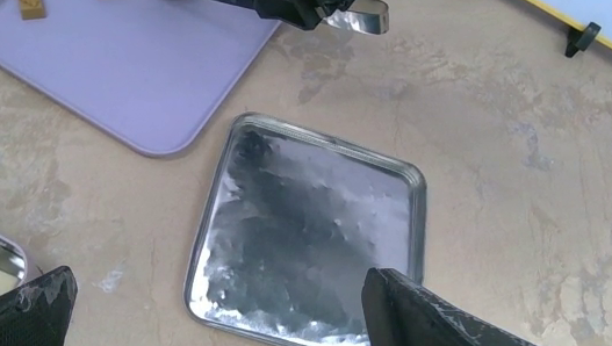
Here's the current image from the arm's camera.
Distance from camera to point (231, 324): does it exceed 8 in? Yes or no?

yes

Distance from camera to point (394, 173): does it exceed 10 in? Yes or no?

yes

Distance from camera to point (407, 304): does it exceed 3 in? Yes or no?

yes

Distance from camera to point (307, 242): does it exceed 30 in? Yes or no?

no

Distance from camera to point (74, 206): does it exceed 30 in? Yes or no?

no

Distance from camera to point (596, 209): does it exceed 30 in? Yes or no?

no

